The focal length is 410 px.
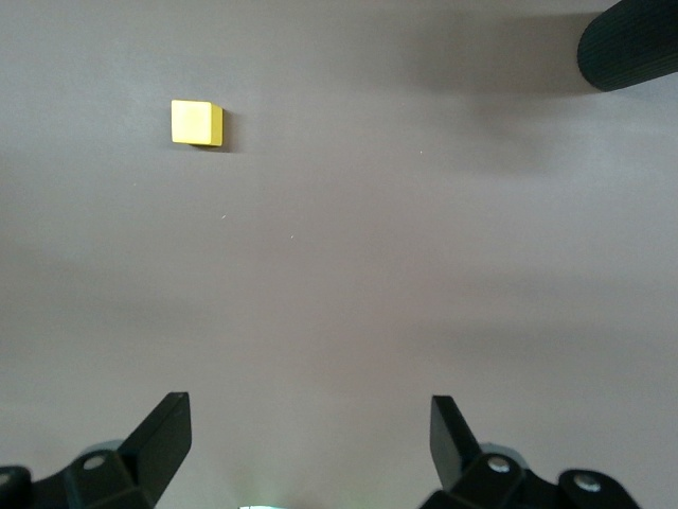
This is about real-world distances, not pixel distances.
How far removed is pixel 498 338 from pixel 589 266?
160 millimetres

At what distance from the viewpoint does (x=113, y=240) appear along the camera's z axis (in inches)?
22.94

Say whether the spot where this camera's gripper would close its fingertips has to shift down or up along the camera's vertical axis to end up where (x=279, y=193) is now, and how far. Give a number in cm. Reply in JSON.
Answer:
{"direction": "up", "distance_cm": 14.6}

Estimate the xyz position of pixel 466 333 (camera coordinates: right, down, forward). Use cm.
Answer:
(18.1, 11.2, 59.3)

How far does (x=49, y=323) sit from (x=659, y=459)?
948 millimetres

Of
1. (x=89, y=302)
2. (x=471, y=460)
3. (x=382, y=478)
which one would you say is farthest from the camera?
(x=382, y=478)

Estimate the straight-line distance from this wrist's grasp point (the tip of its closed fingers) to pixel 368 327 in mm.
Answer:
437

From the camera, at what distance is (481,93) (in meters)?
0.53

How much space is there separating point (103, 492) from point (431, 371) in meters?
0.56

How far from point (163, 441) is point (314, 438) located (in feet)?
1.82

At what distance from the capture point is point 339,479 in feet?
2.13

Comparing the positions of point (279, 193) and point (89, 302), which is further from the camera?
point (89, 302)

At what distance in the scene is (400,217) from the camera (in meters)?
0.56

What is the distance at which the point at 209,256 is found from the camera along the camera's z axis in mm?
583

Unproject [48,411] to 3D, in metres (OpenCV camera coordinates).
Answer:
(-0.463, 0.246, 0.640)

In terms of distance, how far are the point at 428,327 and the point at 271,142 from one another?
1.112ft

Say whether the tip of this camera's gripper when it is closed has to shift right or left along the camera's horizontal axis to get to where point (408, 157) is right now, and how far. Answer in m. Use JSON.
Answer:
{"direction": "right", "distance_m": 0.100}

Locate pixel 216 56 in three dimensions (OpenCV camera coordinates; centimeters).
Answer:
(-16.3, -26.0, 53.1)

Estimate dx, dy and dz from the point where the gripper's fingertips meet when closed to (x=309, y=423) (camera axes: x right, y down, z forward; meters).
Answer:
(-0.038, 0.198, 0.466)

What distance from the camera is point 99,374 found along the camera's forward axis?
625 millimetres

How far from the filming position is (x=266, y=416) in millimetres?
630

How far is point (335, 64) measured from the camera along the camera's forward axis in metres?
0.53

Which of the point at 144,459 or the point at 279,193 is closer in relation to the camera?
the point at 144,459

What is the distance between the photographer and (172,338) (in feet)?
2.00

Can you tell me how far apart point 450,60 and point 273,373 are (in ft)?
1.64

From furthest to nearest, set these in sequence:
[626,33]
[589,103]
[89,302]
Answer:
[89,302] > [589,103] > [626,33]
